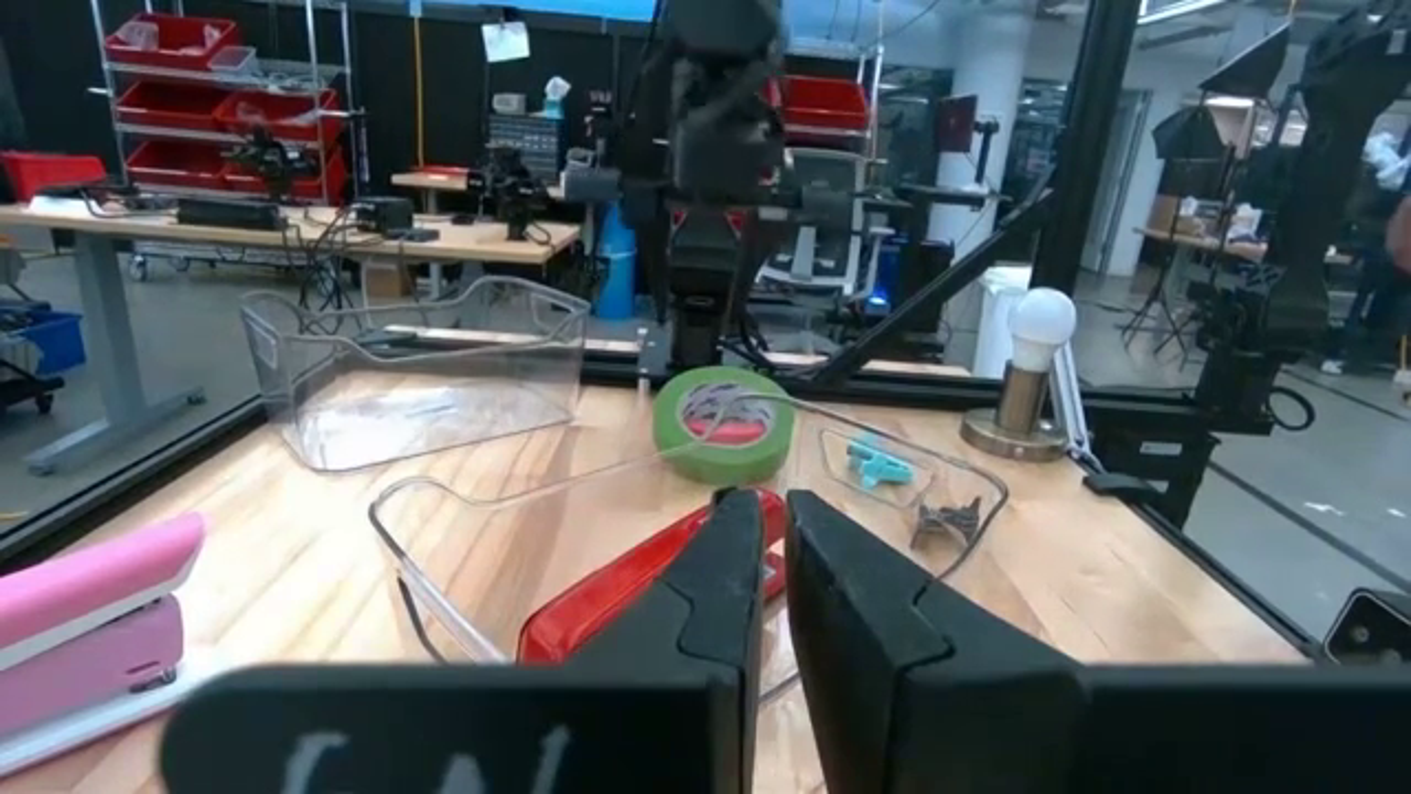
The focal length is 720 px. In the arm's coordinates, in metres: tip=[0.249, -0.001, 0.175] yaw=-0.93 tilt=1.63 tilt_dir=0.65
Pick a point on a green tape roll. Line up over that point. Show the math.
Green tape roll: at (717, 464)
Spot straight below the gripper: below the picture
Offset right in the picture ~ 0.006 m
Offset up in the picture ~ 0.410 m
Picture right, in the arm's axes = (cos(yaw), sin(yaw)) = (cos(-0.93), sin(-0.93)) = (0.598, -0.802)
Picture up, in the arm's axes = (-sin(yaw), cos(yaw)) = (0.802, 0.598)
Move = offset right * picture right + offset up * picture up = 0.006 * (0.598, -0.802) + 0.410 * (0.802, 0.598) = (0.332, 0.240) m
New position = tip + move = (0.249, -0.001) + (0.332, 0.240) = (0.581, 0.239) m
Distance to move = sqrt(0.332**2 + 0.240**2) = 0.410 m
Lined up to begin with (within 0.02 m)? 0.410 >= 0.02, so no
